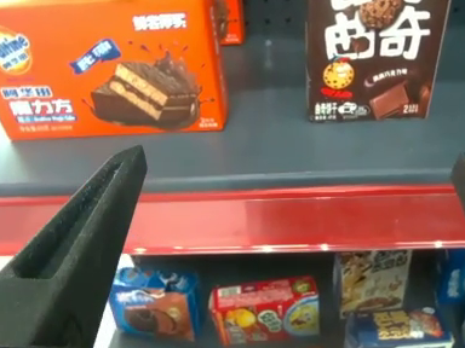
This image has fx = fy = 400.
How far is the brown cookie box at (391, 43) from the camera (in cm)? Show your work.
Physical size ≈ 9.2 cm
Edges: (306, 43), (442, 43)
Apparent size = 442 − 306 = 136 px
Depth = focal length × physical size ÷ apparent size = 400 × 9.2 ÷ 136 = 27.1 cm
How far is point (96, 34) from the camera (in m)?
0.256
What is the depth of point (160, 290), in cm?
54.5
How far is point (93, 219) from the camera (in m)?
0.093
